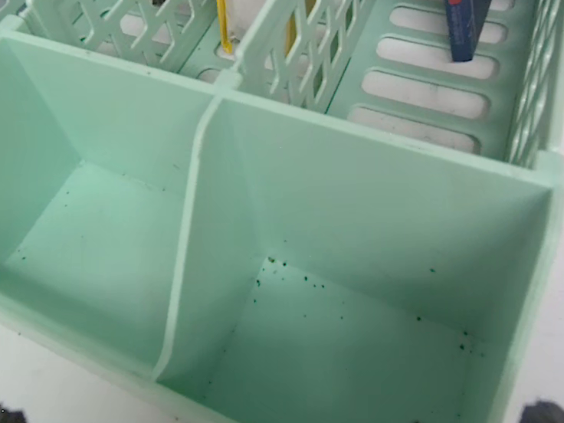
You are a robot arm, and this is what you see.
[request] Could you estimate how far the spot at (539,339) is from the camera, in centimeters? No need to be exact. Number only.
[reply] 18
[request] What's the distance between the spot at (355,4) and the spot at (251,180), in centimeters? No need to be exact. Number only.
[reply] 12
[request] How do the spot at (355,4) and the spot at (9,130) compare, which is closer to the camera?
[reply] spot at (9,130)
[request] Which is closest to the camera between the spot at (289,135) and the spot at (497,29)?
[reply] spot at (289,135)
